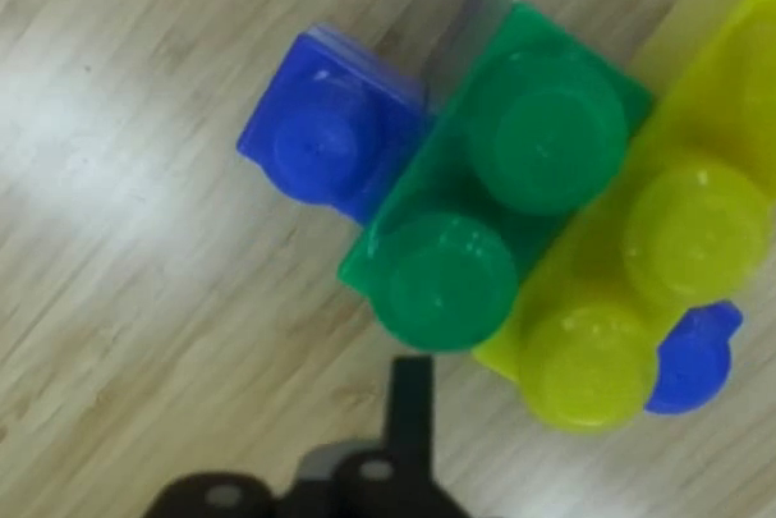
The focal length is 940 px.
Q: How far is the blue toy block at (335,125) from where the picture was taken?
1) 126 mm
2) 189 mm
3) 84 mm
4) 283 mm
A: 2
